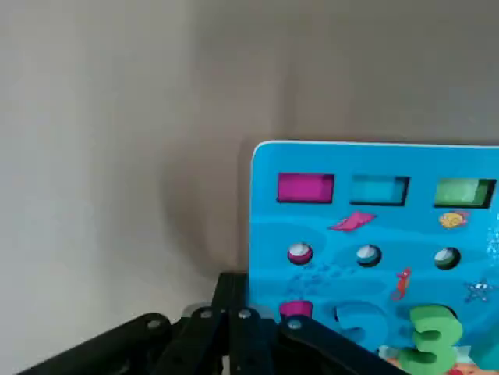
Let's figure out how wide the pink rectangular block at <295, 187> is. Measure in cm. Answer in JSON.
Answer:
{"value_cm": 1.3}
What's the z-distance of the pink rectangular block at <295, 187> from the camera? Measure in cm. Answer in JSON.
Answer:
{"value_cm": 13.3}
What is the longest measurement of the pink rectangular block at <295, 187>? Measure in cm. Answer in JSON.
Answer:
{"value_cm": 2.4}
